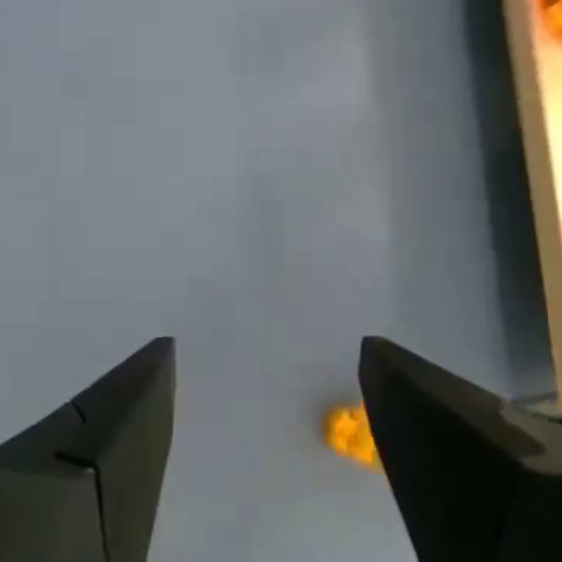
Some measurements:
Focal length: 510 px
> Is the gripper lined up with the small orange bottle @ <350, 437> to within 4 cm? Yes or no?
No.
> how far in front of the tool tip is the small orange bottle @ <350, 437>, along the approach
Close to 79 mm.
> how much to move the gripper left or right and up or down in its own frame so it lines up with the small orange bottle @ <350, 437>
Move 38 mm right and 81 mm down.
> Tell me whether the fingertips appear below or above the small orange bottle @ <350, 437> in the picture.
In the picture, the fingertips are above the small orange bottle @ <350, 437>.
